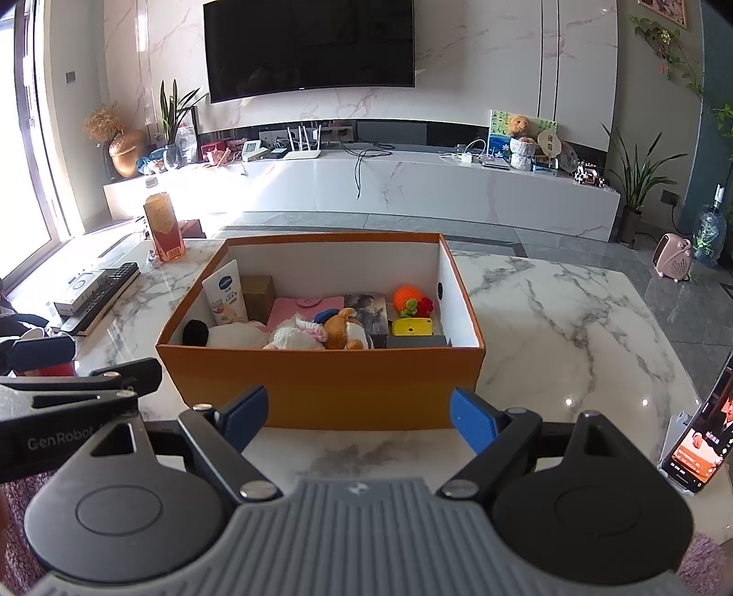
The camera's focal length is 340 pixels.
yellow toy (x, y) - [412, 327]
can see the orange cardboard box - Yes.
pixel of the drink bottle - [164, 229]
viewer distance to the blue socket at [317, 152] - Not in this picture.
camera depth of the marble table at [573, 330] - 0.444 meters.
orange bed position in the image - No orange bed in this image.
